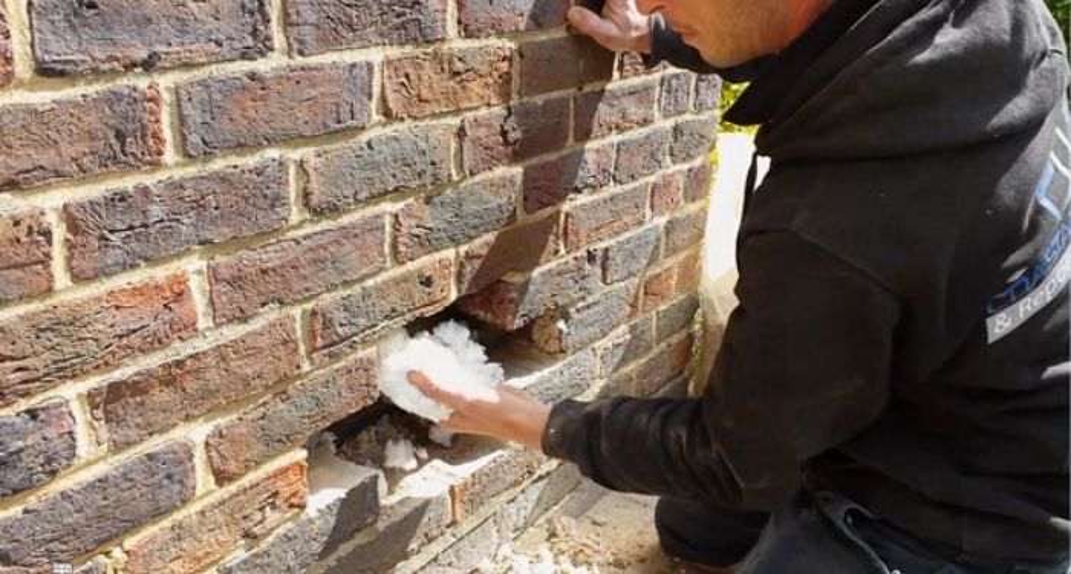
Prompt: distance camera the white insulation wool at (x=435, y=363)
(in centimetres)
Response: Looks like 162.5 centimetres.

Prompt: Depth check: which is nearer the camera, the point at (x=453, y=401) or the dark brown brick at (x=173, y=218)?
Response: Looks like the dark brown brick at (x=173, y=218).

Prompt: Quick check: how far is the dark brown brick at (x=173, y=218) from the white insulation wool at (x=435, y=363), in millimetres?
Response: About 399 millimetres apart.

